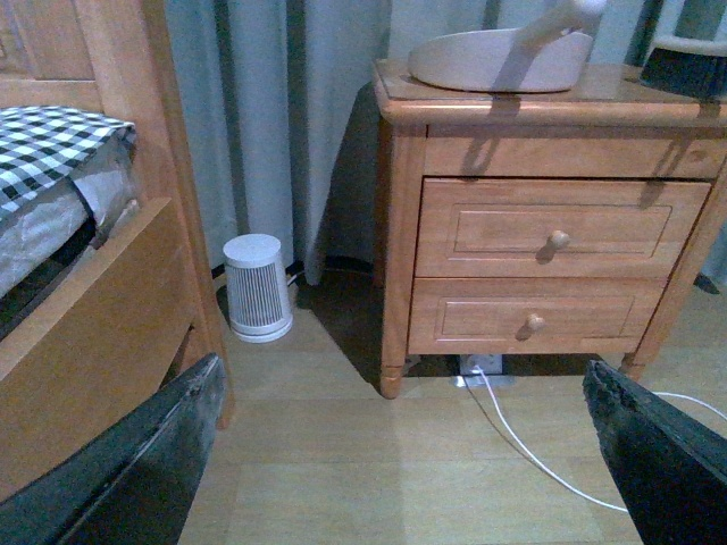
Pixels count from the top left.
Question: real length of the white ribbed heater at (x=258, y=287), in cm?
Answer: 22.0 cm

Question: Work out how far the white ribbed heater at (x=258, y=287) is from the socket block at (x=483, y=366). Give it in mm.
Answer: 453 mm

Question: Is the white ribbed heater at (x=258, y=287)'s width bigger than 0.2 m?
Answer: nope

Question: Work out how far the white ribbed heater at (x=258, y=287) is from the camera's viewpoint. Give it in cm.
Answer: 86.5 cm

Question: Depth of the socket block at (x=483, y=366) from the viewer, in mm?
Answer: 859 mm

